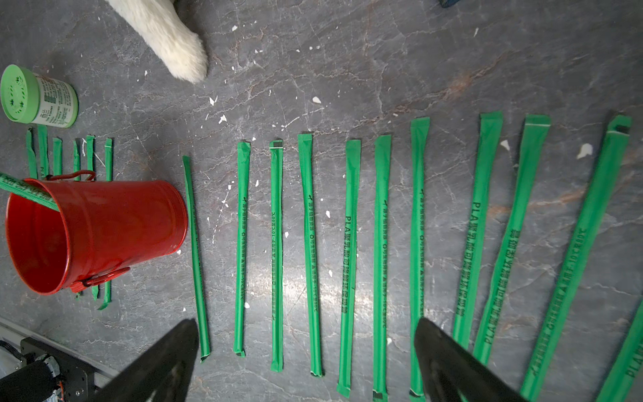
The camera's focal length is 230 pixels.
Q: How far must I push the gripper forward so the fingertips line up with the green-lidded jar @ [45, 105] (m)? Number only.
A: 0.257
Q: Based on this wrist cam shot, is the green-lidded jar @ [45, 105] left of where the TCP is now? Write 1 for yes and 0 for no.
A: 1
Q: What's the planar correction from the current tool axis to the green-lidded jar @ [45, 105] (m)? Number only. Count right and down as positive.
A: -0.356, -0.061
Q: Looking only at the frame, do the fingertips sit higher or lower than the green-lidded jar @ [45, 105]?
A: lower
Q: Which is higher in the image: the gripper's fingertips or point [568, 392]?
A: the gripper's fingertips
